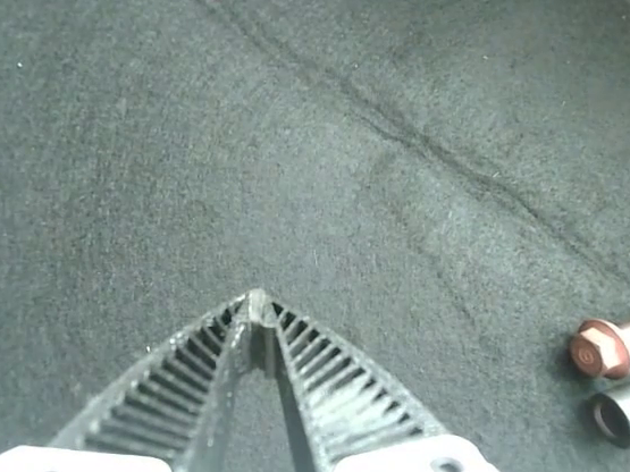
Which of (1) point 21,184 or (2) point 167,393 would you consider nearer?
(2) point 167,393

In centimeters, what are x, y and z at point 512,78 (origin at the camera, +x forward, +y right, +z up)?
(22.1, 8.4, 6.7)

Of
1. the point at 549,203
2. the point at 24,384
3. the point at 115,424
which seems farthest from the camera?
the point at 549,203

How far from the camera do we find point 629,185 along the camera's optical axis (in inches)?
8.16

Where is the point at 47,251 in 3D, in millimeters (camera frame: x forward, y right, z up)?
(167, -87, -5)

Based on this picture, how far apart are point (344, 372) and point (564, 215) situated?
137 millimetres

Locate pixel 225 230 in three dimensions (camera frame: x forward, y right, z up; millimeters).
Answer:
(178, -31, 2)

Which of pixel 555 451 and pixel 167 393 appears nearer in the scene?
pixel 167 393

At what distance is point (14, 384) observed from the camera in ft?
0.493

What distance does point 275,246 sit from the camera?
0.178 metres

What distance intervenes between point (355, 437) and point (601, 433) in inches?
4.80

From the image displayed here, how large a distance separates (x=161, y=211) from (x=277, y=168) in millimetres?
44

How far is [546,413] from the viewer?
0.552 feet

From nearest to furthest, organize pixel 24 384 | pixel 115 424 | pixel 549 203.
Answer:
pixel 115 424 → pixel 24 384 → pixel 549 203

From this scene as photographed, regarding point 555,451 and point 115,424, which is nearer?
point 115,424

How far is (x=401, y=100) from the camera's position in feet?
0.687

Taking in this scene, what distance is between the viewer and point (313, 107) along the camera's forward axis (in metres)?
0.203

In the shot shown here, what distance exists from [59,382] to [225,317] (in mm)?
69

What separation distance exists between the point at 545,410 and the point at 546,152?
0.326 feet

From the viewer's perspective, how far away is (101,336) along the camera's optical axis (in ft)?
0.522

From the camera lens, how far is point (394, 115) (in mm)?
206

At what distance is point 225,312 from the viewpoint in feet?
0.391

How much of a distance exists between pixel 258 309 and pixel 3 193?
11.0 centimetres
